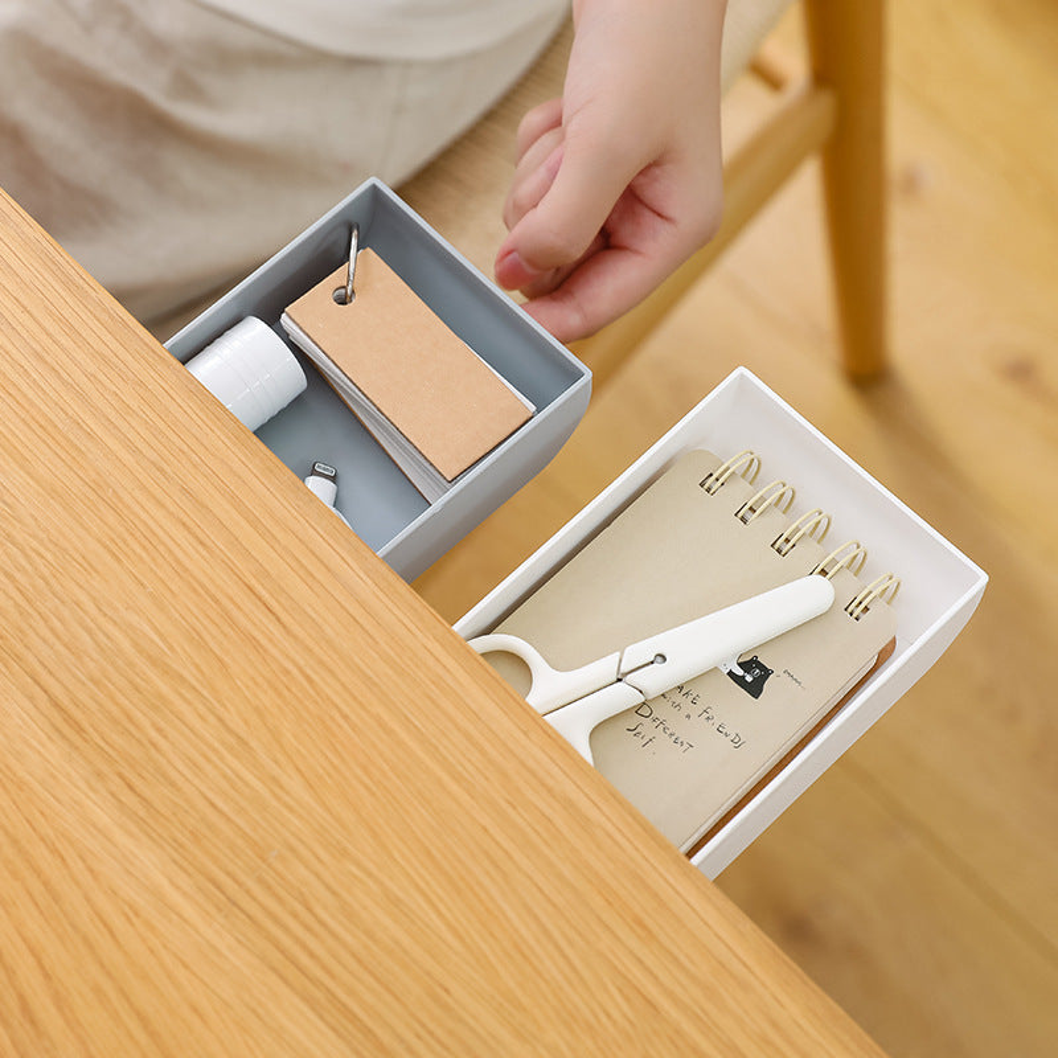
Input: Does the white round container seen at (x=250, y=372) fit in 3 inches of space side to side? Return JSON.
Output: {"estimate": true}
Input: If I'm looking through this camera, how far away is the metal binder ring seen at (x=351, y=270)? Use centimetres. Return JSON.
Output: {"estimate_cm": 59.1}
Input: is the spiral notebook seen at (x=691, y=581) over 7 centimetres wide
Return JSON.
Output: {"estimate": true}
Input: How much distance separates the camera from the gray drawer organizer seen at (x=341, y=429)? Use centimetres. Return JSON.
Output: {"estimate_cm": 61.9}
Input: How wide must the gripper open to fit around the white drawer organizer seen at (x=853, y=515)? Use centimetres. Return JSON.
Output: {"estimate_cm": 11.3}
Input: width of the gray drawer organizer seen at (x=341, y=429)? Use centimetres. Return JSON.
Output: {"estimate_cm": 11.2}
